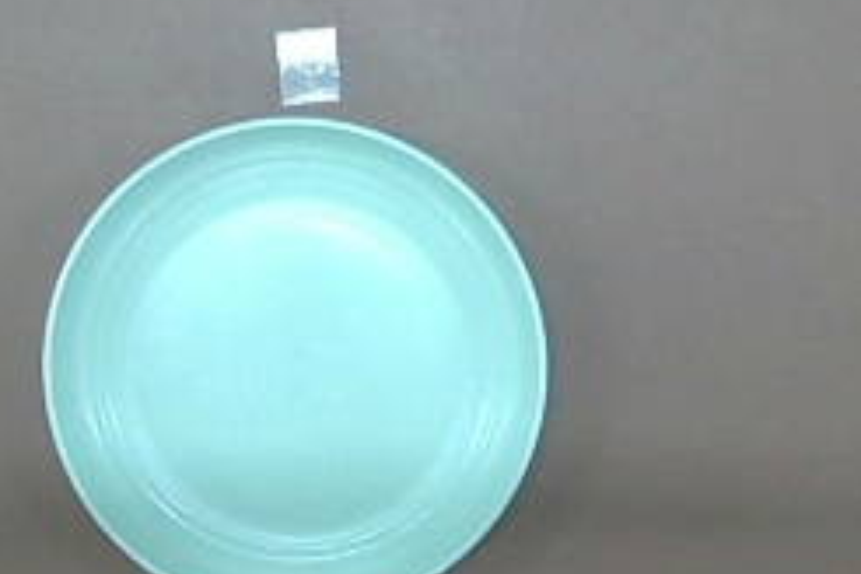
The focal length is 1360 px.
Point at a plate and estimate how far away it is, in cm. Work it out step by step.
Position in the image: (292, 369)
Edges: (43, 369), (547, 369)
Span in the image = 547 − 43 = 504 px
Actual span ≈ 19.6 cm
Distance from the camera = focal length × actual span ÷ span in the image = 1360 × 19.6 ÷ 504 = 52.9 cm
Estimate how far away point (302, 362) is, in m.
0.55
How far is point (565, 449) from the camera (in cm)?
55.7
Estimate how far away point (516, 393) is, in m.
0.54
